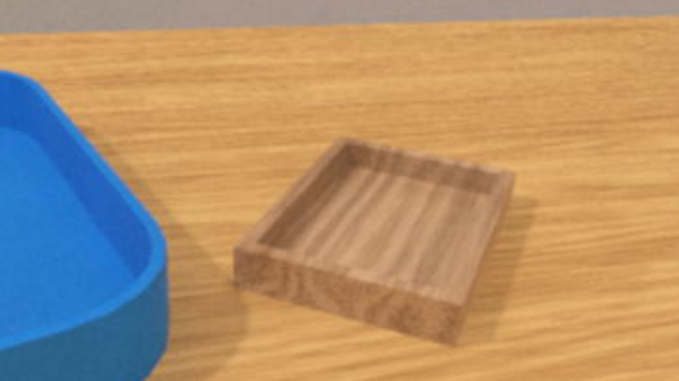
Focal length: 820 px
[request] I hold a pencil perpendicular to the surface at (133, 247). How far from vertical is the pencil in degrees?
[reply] 90 degrees
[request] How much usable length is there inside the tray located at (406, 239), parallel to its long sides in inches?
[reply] 3 in
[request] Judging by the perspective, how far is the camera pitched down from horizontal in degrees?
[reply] 27 degrees
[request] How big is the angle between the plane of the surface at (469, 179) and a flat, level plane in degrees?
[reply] 88 degrees
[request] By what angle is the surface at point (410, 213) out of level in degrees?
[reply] 0 degrees
